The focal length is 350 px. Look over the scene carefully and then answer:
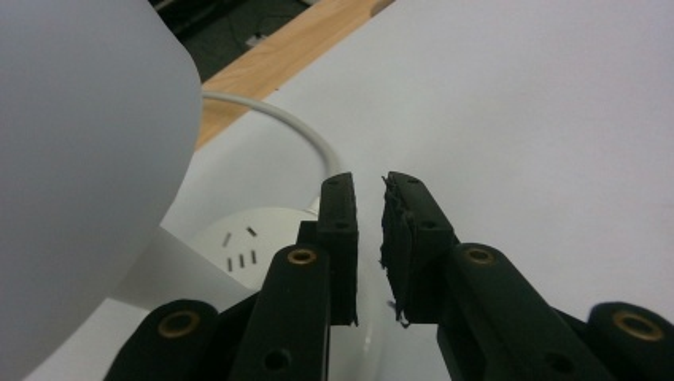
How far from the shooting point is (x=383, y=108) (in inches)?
9.70

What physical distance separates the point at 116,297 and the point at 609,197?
22.3 cm

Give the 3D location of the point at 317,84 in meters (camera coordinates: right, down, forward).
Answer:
(-0.016, -0.084, 0.275)

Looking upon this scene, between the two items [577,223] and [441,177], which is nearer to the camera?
[577,223]

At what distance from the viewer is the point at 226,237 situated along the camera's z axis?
0.183 m

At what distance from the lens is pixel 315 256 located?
7.1 cm

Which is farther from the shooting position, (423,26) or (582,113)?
(423,26)

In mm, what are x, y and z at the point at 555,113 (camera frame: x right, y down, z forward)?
(136, -48, 214)

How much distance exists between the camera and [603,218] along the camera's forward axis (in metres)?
0.176

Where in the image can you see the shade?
(81,159)

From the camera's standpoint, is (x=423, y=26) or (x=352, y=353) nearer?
(x=352, y=353)

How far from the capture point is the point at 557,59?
0.773ft

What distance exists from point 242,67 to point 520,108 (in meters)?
0.254

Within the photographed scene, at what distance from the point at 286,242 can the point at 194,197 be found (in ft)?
0.343

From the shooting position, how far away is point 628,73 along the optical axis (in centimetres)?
21.7

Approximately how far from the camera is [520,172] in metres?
0.199

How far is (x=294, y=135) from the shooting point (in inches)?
9.89

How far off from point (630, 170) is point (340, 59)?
0.209 m
